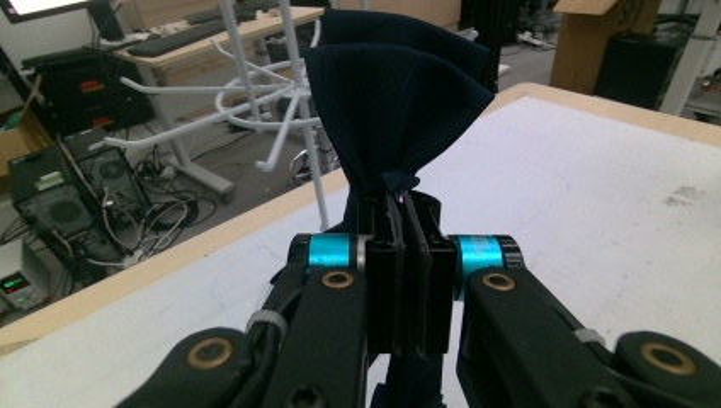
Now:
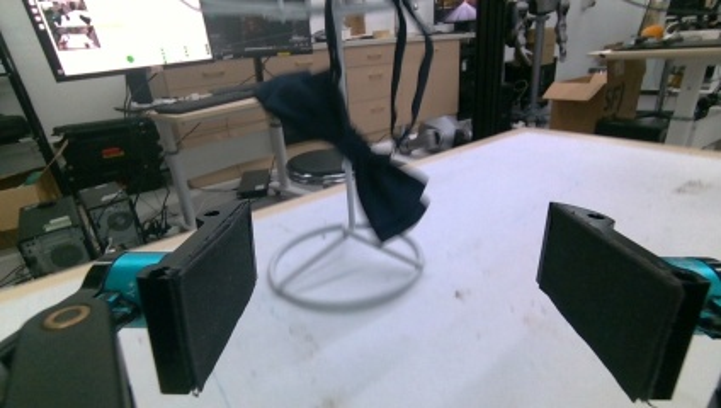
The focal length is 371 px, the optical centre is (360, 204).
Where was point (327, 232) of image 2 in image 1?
hidden
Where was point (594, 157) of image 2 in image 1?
[591, 142]
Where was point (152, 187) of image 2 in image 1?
[140, 120]
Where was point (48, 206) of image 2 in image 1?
[36, 159]
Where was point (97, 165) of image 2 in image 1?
[78, 100]
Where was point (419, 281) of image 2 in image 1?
hidden
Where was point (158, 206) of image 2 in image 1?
[150, 142]
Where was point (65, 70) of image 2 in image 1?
[17, 9]
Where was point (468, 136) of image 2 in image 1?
hidden
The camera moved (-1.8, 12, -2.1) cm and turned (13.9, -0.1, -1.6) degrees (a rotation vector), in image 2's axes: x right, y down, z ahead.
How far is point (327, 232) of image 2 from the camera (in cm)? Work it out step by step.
Same point in image 1: hidden, so can't triangulate
Estimated depth ≈ 39.3 cm
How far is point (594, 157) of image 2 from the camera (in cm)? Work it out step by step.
Same point in image 1: (591, 142)
Lens distortion: small
Without the rotation = (591, 142) rotated by (-13.9, 0.1, 1.6) degrees = (590, 239)
Shift in y = 239 − 157 = 82 px
Pixels from centre = 239 − 204 = 35 px
Depth = (focal length × move down − pixels from centre × move ahead) ÷ shift = (371 × 12 − 35 × (-2.1)) ÷ 82 = (4452 − (-73.5)) ÷ 82 = 4525.5 ÷ 82 = 55.2 cm
